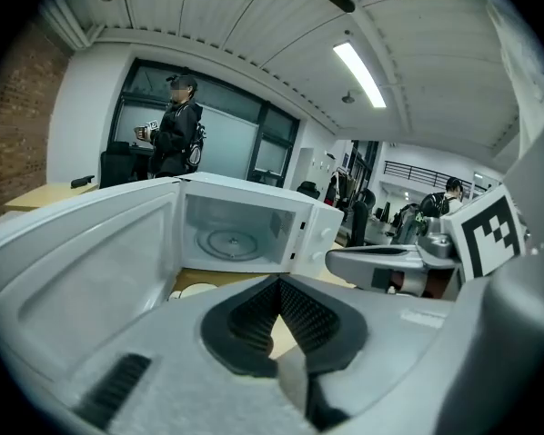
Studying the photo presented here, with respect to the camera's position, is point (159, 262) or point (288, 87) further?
point (288, 87)

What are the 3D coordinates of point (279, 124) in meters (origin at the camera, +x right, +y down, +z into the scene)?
(0.170, -2.078, 2.691)

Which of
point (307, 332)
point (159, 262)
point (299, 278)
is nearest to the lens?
point (307, 332)

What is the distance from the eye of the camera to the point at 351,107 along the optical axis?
2.099 m

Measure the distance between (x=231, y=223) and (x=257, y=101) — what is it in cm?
296.6

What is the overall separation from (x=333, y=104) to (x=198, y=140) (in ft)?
9.467

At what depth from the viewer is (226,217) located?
573mm

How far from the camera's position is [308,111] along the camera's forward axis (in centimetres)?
253.4

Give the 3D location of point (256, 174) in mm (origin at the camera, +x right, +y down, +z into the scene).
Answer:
(-336, -899, 2783)

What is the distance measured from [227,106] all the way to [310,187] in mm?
2184

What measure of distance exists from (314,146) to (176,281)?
3.555 metres

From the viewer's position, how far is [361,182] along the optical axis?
15.121 feet

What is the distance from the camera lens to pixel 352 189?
12.383 feet

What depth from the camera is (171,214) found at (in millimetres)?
237

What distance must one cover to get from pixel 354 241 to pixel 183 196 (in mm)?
1152

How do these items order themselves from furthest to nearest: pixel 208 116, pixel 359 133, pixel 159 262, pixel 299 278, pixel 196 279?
pixel 359 133 → pixel 208 116 → pixel 196 279 → pixel 159 262 → pixel 299 278

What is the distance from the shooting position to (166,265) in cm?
25.0

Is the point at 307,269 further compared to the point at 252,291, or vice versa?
the point at 307,269

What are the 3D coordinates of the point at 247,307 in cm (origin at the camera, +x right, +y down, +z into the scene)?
(-1.4, 5.4, 7.3)

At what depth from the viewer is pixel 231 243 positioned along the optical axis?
457 millimetres

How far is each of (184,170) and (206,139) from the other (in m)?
1.548

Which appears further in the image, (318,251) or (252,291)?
(318,251)

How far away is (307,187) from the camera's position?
2336 mm
